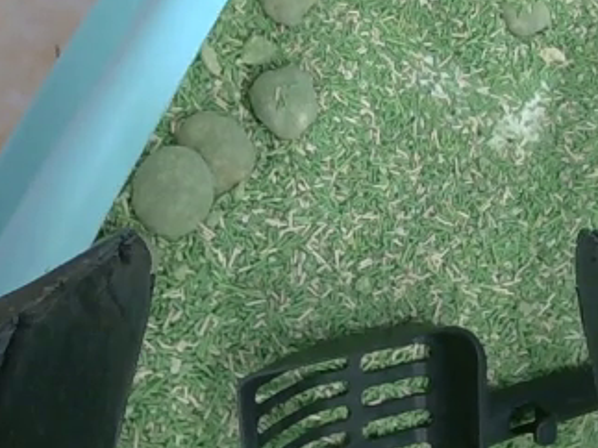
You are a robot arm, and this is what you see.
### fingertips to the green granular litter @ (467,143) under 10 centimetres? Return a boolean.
false

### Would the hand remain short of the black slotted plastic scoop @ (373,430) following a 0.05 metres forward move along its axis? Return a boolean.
false

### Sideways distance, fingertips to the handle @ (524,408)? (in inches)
right: 2.9 inches

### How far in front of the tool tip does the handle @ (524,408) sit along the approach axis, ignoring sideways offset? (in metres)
approx. 0.044 metres

